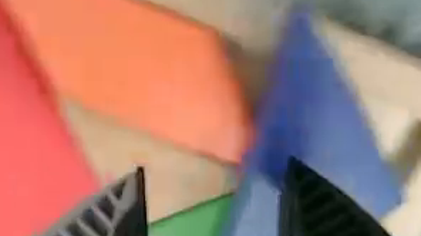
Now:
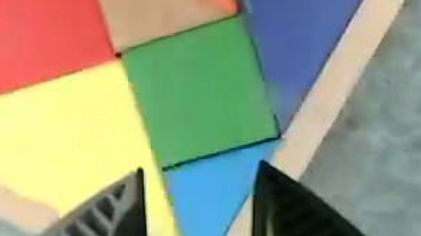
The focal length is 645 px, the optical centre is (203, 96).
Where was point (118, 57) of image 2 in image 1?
hidden
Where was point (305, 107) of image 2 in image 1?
out of view
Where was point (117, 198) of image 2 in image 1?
on the gripper
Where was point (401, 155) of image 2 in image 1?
out of view
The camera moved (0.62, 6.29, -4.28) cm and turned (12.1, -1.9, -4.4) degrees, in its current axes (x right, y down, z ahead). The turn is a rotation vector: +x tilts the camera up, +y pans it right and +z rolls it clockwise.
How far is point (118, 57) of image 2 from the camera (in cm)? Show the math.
In image 1: hidden, so can't triangulate
Depth ~ 16.7 cm
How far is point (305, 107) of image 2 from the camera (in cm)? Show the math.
In image 1: out of view, so can't triangulate
Depth ~ 16.7 cm
